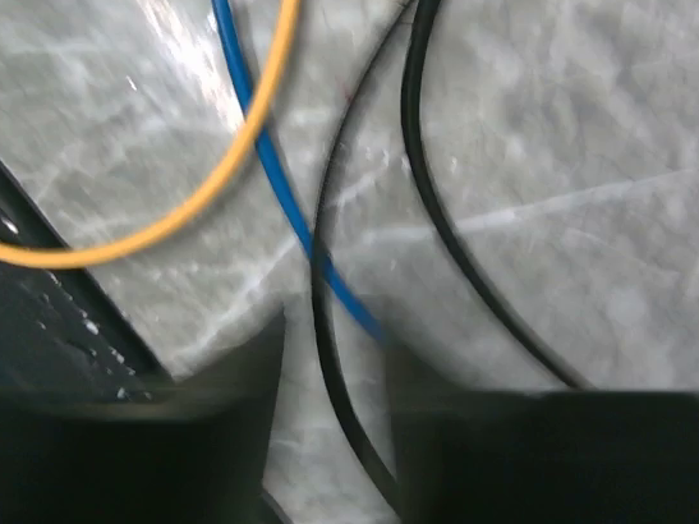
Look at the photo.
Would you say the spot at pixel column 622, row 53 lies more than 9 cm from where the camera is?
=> Yes
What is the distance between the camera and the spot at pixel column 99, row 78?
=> 19 cm
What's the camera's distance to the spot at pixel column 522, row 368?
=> 20 cm
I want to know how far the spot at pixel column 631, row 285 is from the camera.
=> 19 cm
